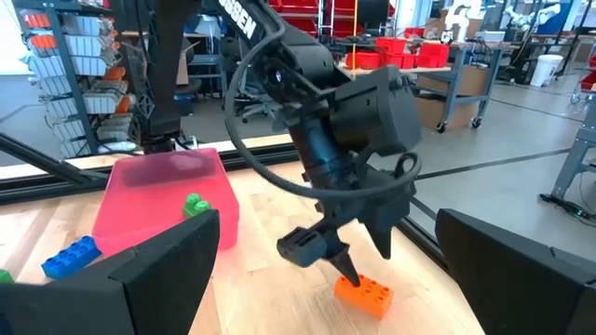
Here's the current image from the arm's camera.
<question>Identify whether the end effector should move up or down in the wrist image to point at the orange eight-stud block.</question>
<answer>down</answer>
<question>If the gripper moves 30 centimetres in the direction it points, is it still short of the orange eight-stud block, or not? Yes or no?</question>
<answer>no</answer>
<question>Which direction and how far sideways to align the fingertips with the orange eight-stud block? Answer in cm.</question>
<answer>right 7 centimetres</answer>
